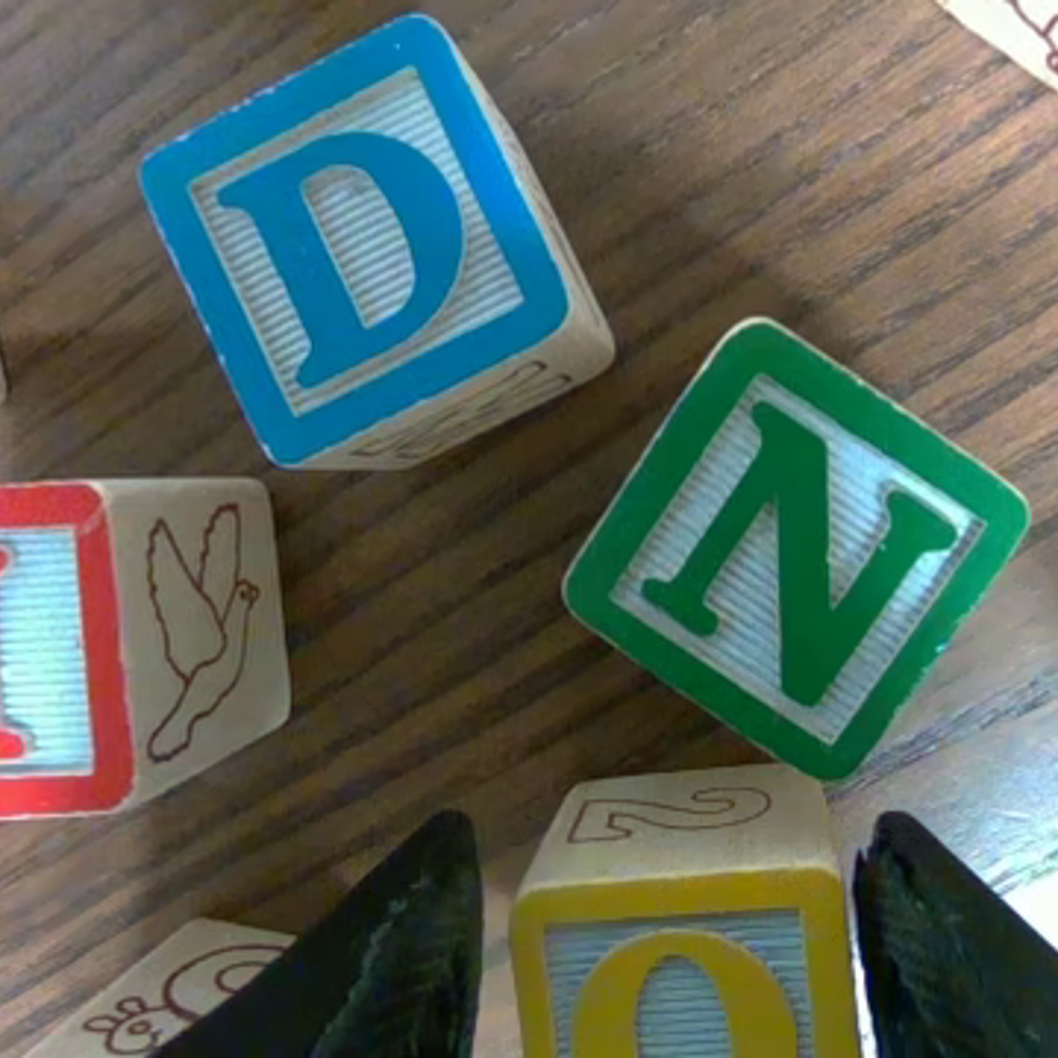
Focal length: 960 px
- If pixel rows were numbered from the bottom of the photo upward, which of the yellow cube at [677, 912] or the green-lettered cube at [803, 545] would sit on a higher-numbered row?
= the green-lettered cube
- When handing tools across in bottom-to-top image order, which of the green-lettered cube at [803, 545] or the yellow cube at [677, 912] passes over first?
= the yellow cube
